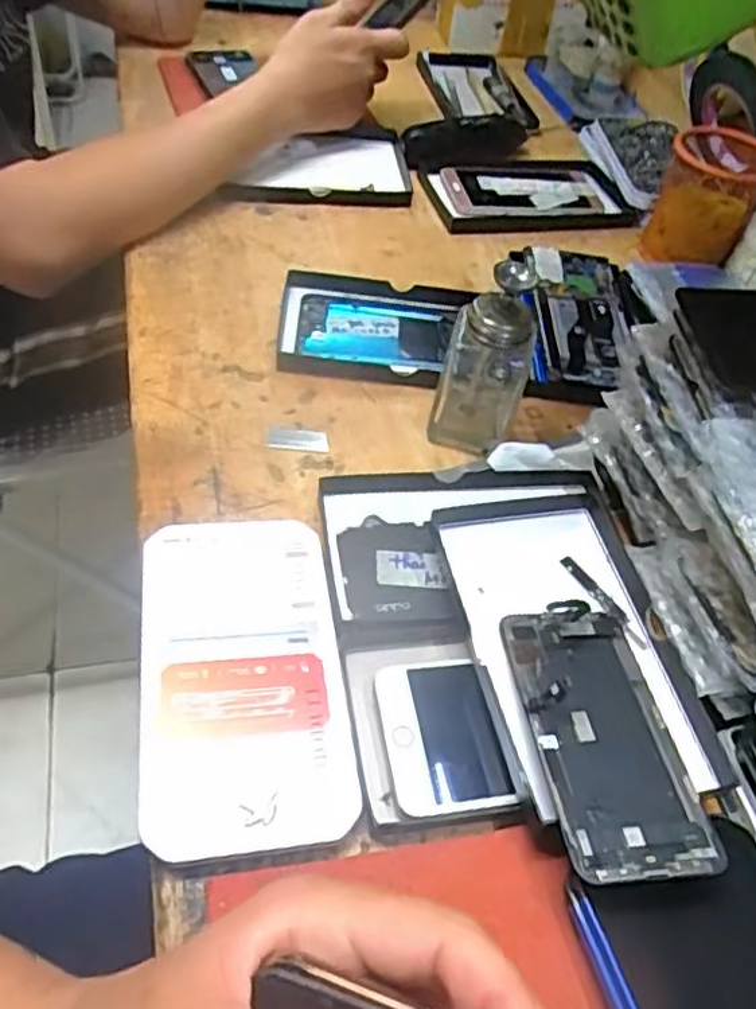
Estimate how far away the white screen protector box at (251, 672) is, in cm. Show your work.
Opposite edges: (251, 521), (249, 857)
Real size across the view ≈ 16.5 cm
Size in pixels = √((251 - 249)² + (857 - 521)²) = 336 px
Focal length ≈ 770 px
Distance from the camera = focal length · real size / size in pixels = 770 · 16.5 / 336 = 37.8 cm
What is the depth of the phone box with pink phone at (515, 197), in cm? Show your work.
Opposite edges: (429, 199), (620, 192)
Real size across the view ≈ 18.7 cm
Size in pixels = √((620 - 429)² + (199 - 192)²) = 191 px
Distance from the camera = focal length · real size / size in pixels = 770 · 18.7 / 191 = 75.4 cm
